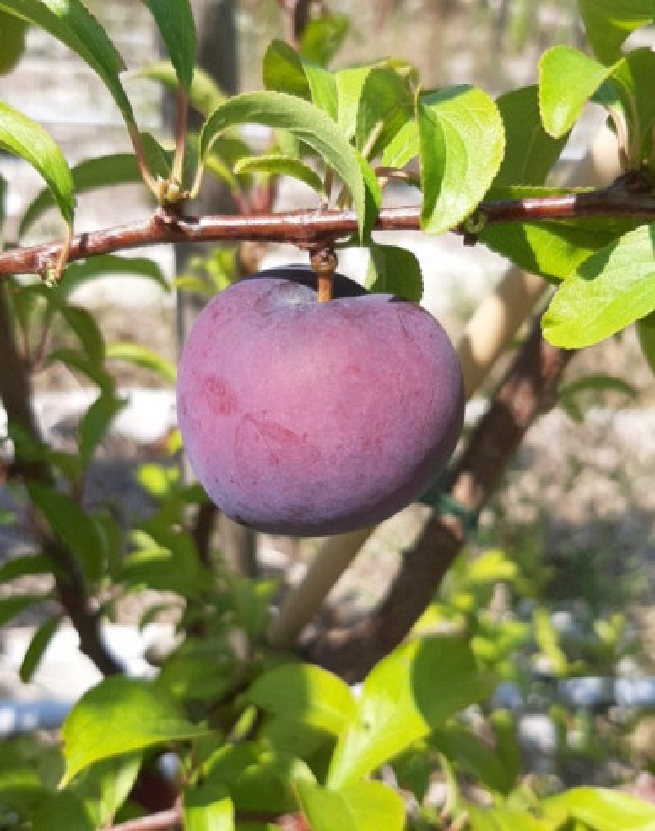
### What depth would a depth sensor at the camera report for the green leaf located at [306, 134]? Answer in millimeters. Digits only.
298

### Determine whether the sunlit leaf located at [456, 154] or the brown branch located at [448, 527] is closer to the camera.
sunlit leaf

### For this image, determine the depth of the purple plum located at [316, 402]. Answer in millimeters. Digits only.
308

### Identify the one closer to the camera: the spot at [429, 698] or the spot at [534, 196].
spot at [534, 196]

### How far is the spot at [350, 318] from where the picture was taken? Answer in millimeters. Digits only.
315

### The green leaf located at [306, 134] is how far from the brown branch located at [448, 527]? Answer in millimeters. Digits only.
238

